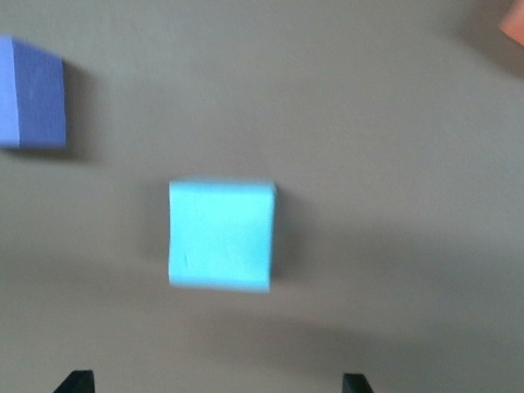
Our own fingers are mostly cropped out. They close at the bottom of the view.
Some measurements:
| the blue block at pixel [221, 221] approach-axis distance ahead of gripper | 94 mm |
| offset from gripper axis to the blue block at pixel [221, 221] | left 5 mm and up 54 mm |
